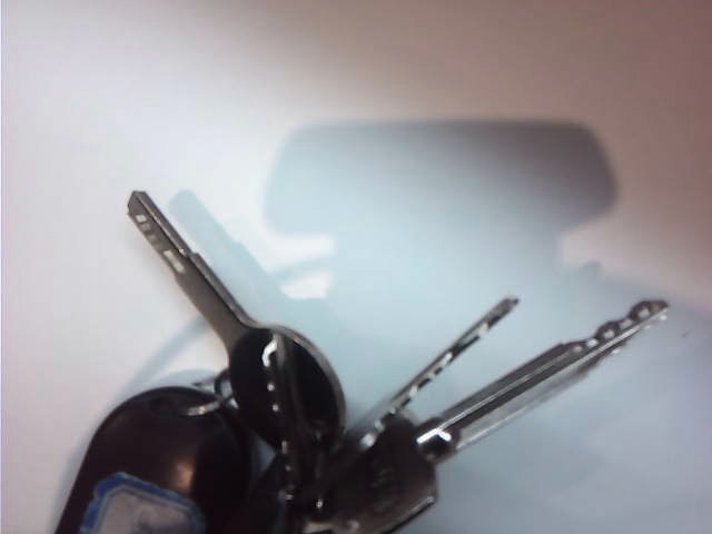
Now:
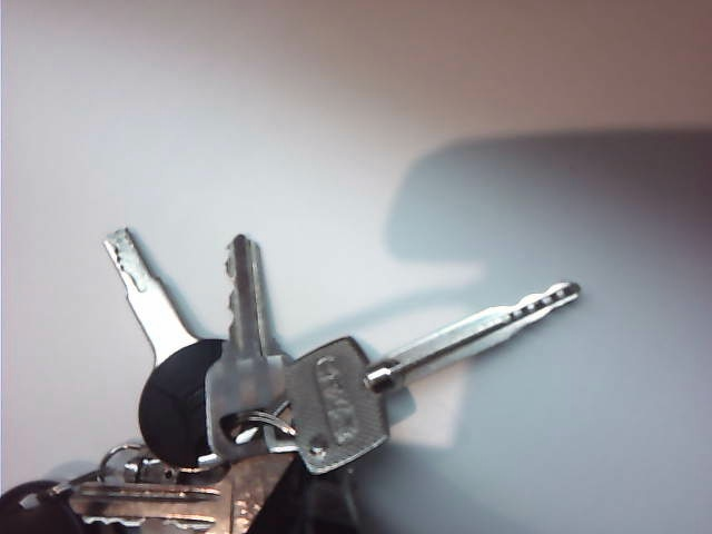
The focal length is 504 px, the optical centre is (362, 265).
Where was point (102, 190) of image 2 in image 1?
[120, 151]
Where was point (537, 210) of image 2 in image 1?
[545, 222]
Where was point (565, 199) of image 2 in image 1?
[567, 215]
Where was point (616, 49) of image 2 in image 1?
[614, 96]
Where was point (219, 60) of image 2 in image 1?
[256, 37]
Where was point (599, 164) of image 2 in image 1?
[594, 189]
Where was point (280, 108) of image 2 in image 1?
[320, 97]
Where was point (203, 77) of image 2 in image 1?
[238, 51]
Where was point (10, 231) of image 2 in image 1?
[2, 182]
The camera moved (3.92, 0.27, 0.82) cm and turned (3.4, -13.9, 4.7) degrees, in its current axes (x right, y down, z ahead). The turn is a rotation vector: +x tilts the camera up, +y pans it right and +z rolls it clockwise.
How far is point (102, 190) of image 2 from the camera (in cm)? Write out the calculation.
Match in image 1: (120, 151)
Lens distortion: small
Without the rotation = (120, 151) rotated by (-3.4, 13.9, -4.7) degrees = (252, 204)
Disparity in x = 252 - 102 = 150 px
Pixels from centre = 252 - 362 = -110 px
Depth = (focal length · move right - pixels from centre · move ahead) / disparity = (504 · 3.92 - (-110) · 0.82) / 150 = (1975.68 - (-90.2)) / 150 = 2065.88 / 150 = 13.8 cm
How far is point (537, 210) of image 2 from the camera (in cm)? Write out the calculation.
Match in image 1: (545, 222)
Lens distortion: small
Without the rotation = (545, 222) rotated by (-3.4, 13.9, -4.7) degrees = (695, 226)
Disparity in x = 695 - 537 = 158 px
Pixels from centre = 695 - 362 = 333 px
Depth = (focal length · move right - pixels from centre · move ahead) / disparity = (504 · 3.92 - 333 · 0.82) / 158 = (1975.68 - 273.06) / 158 = 1702.62 / 158 = 10.8 cm
